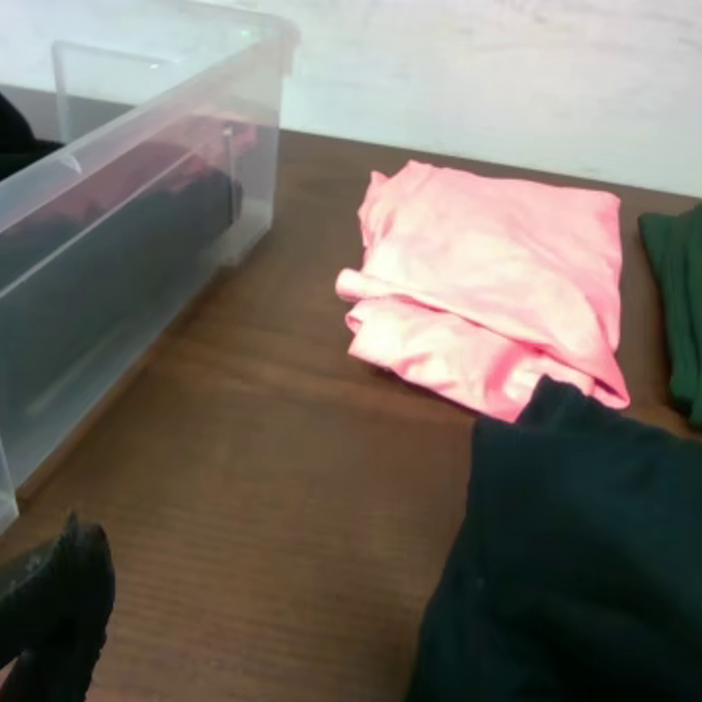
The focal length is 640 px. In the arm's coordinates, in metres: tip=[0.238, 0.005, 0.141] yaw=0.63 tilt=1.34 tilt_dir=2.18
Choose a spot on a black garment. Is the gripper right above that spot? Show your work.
Black garment: at (578, 613)
Where the gripper would land: below the image
Gap right in the image: about 0.064 m
Gap up in the image: about 0.065 m
Image right, in the arm's axes = (cos(yaw), sin(yaw)) = (cos(0.63), sin(0.63)) = (0.808, 0.589)
Image up, in the arm's axes = (-sin(yaw), cos(yaw)) = (-0.589, 0.808)
Move = gap right * image right + gap up * image up = 0.064 * (0.808, 0.589) + 0.065 * (-0.589, 0.808) = (0.013, 0.090) m
Goal = tip + move = (0.238, 0.005) + (0.013, 0.090) = (0.251, 0.095) m
Distance to move = sqrt(0.013^2 + 0.090^2) = 0.091 m
Lined up (within 0.02 m)? 0.091 >= 0.02, so no
